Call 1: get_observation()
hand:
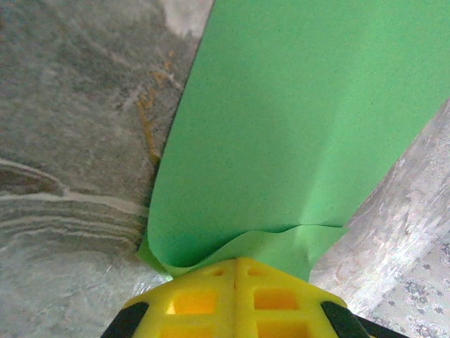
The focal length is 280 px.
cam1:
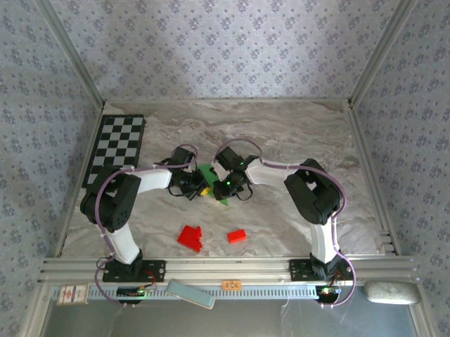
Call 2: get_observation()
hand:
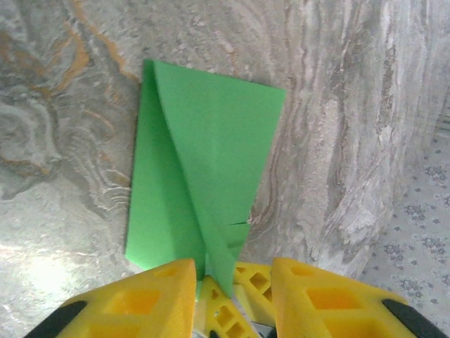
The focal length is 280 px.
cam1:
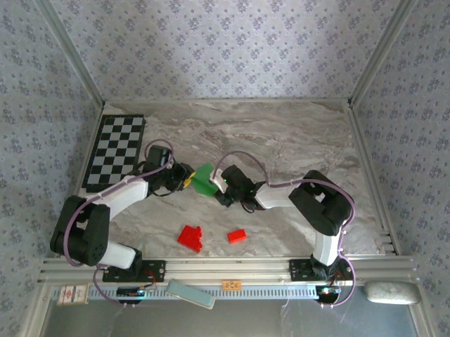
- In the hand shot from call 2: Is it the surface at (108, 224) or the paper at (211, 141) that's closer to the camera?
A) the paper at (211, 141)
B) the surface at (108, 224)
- B
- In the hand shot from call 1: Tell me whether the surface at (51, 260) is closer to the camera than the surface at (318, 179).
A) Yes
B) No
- A
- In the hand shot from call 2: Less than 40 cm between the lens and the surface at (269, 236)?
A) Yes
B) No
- A
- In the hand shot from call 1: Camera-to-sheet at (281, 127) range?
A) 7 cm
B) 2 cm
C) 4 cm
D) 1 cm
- A
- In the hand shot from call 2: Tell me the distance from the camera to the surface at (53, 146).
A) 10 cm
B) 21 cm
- A
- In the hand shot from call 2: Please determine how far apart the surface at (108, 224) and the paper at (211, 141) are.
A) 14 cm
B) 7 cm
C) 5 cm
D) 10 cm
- B
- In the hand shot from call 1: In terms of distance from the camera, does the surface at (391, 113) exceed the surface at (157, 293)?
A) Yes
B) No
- A
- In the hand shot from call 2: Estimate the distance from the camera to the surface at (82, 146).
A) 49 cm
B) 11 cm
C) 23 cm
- B
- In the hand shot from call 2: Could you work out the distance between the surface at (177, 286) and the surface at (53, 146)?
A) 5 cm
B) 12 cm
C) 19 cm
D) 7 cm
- D
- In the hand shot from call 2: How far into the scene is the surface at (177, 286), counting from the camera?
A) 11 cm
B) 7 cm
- B
